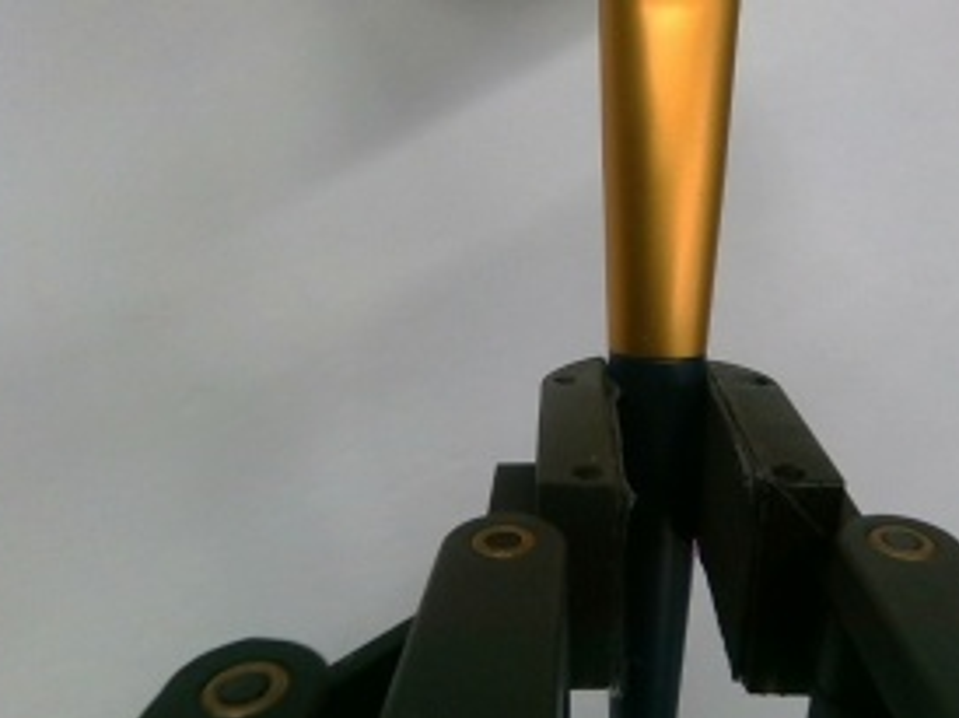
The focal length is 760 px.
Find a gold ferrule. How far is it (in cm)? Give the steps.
Location: (666, 40)
Edges: (607, 178), (722, 178)
Apparent span = 722 - 607 = 115 px
Real span: about 1.2 cm
Depth = focal length * real span / apparent span = 760 * 1.2 / 115 = 7.9 cm
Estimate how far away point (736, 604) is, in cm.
8.2
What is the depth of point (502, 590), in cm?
6.6
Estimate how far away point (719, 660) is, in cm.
20.3
